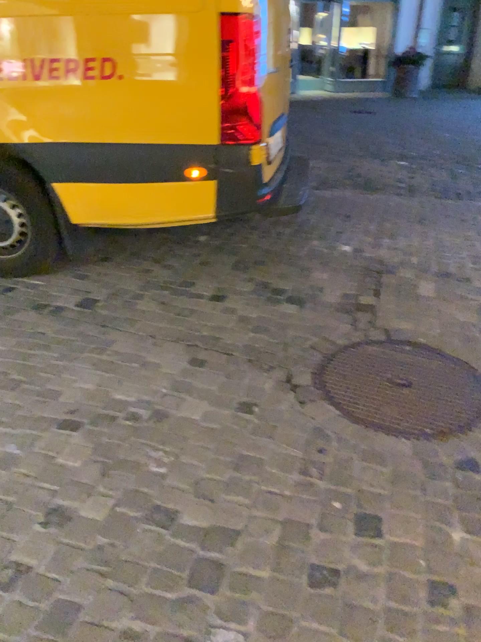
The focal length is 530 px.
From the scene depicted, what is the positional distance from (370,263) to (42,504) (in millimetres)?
2452

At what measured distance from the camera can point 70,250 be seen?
3.31 metres

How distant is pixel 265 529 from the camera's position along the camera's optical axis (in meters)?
1.57

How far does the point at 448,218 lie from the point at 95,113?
2910 mm

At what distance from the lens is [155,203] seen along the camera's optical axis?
2.86 meters

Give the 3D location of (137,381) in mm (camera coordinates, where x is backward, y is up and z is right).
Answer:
(-2279, -288, -436)

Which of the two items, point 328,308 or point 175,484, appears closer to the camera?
point 175,484

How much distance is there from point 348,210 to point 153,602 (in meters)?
3.63

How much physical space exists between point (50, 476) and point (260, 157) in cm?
177

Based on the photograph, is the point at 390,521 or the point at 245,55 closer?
the point at 390,521

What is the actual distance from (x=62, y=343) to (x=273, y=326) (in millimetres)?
1034

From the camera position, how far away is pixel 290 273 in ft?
10.7

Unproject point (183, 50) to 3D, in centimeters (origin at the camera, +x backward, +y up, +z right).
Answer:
(-248, 123, -26)

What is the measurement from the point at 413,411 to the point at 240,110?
1599 millimetres

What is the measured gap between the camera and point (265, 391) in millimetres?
2221

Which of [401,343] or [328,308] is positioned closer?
[401,343]

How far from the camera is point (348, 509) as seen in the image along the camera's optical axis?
164 centimetres

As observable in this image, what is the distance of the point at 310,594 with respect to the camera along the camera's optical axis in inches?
54.2

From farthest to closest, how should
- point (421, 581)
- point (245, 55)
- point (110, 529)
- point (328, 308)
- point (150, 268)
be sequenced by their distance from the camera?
point (150, 268)
point (328, 308)
point (245, 55)
point (110, 529)
point (421, 581)

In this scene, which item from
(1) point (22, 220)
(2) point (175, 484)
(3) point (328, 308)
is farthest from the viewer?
(1) point (22, 220)

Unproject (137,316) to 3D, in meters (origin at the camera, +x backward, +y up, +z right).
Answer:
(-2.81, -0.01, -0.54)

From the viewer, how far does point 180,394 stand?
2.20m

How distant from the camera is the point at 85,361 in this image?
2416 millimetres
